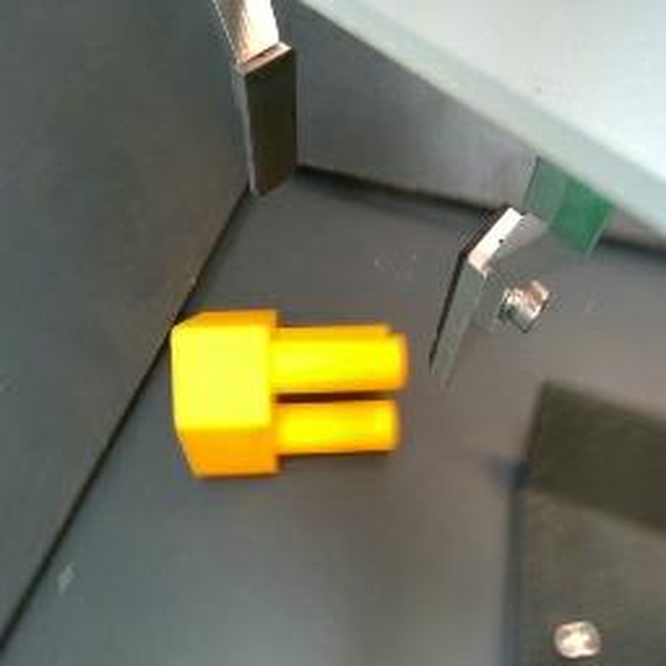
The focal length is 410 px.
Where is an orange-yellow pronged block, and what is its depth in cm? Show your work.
Pixel: (232, 370)
Edges: (175, 396), (402, 386)
Span in the image = sqrt((402 - 175)**2 + (396 - 386)**2) = 227 px
Actual span ~ 9.9 cm
Depth = focal length * actual span / span in the image = 410 * 9.9 / 227 = 17.9 cm
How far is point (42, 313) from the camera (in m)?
0.20
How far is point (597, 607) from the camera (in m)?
0.17
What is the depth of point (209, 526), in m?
0.20
